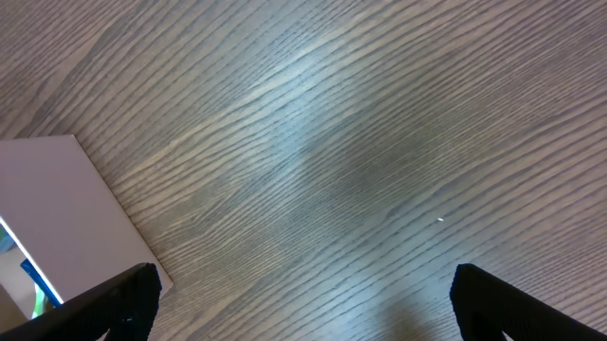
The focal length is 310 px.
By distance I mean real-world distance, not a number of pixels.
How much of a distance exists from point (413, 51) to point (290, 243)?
0.208 meters

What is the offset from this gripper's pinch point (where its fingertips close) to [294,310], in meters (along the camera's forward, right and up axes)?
(0.222, -0.006, -0.111)

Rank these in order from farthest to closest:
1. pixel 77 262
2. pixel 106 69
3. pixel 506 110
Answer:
pixel 106 69
pixel 506 110
pixel 77 262

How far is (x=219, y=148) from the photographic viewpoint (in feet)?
0.966

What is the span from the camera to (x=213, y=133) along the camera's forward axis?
29.2cm

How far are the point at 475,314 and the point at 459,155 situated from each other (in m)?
0.220

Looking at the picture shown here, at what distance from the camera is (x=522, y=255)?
0.283 meters

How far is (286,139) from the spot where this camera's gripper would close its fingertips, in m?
0.202

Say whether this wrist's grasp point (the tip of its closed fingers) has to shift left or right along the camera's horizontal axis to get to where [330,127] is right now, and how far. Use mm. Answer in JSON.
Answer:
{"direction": "right", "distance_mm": 27}

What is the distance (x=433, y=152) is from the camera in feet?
0.902

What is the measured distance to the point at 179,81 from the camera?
287 mm

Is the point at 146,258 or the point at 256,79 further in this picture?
the point at 146,258

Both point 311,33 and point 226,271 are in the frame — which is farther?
point 226,271

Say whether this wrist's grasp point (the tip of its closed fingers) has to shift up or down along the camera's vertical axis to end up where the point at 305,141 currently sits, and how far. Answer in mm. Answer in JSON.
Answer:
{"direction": "up", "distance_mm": 60}

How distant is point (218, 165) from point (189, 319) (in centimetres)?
17.6

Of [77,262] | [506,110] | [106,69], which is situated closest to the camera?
[77,262]

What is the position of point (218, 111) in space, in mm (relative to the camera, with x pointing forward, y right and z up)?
(288, -77, 54)

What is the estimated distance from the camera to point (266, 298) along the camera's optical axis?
318 millimetres

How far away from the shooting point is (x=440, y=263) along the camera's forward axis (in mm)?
292

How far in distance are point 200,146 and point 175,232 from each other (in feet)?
0.310

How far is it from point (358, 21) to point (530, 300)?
24.9 centimetres

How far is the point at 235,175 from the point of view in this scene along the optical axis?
29.8 centimetres

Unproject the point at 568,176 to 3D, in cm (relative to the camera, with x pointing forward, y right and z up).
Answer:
(26.7, 23.5, -0.6)

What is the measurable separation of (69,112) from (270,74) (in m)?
0.207

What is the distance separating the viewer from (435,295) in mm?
298

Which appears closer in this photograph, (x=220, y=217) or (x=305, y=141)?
(x=305, y=141)

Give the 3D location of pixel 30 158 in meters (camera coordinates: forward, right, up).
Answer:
(0.253, -0.224, 0.009)
